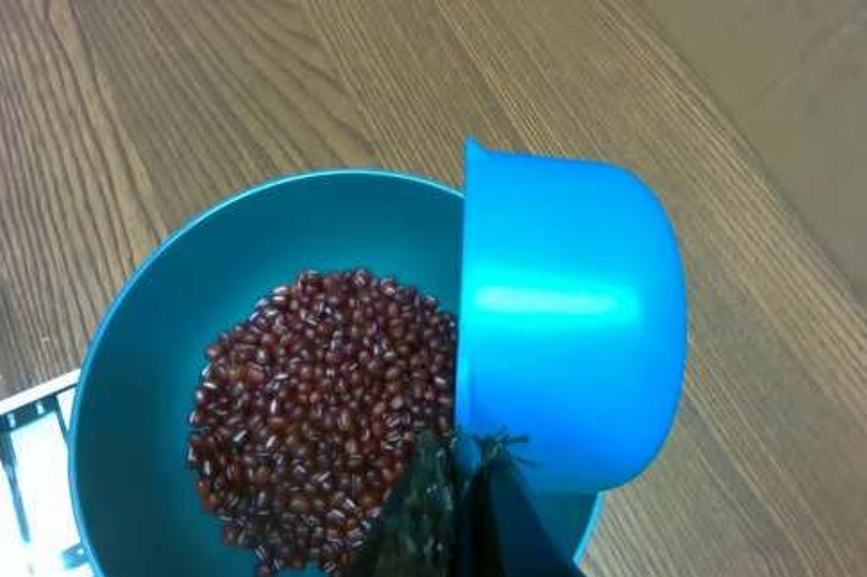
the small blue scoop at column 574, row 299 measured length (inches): 2.8
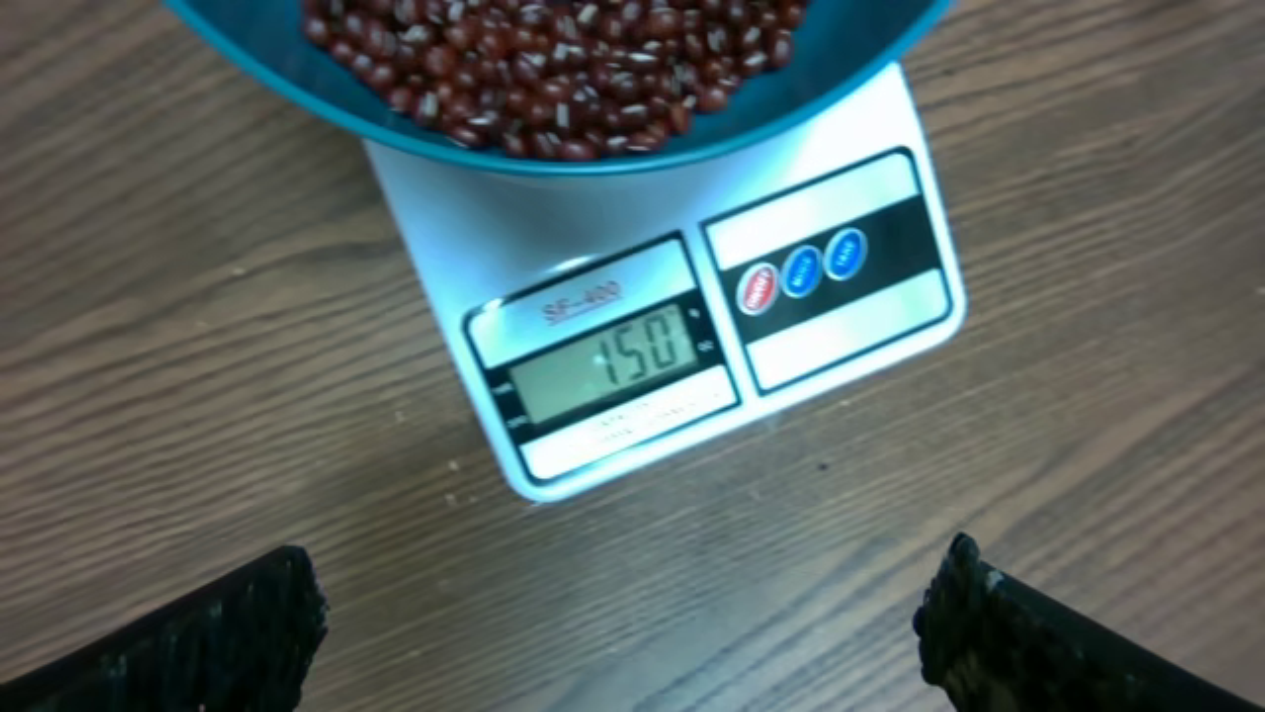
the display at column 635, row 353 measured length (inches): 2.0
